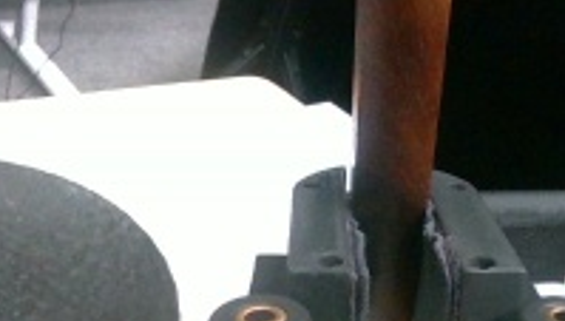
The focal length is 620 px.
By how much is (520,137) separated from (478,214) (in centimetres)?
99.2

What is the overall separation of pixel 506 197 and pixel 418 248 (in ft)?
0.230

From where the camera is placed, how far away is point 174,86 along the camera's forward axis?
0.621 m

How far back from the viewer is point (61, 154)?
44.5cm

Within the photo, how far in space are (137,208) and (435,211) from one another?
344 mm

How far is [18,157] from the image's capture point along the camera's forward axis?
0.434 meters

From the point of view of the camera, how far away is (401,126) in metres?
0.084

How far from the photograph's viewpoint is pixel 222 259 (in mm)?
393

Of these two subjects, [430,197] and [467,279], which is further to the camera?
[430,197]

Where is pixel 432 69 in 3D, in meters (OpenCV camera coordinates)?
(0.020, -0.012, 0.082)

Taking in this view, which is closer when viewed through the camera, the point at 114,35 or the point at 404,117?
the point at 404,117

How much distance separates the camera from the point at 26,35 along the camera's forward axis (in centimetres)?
179.7

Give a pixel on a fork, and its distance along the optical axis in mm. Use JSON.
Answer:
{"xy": [401, 103], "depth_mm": 83}

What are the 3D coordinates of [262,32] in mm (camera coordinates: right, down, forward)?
(-46, -314, 1561)

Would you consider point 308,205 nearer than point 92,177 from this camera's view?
Yes

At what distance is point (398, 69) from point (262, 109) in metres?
0.554

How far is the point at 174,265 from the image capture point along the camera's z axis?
1.237 ft

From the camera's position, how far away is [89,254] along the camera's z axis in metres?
0.344
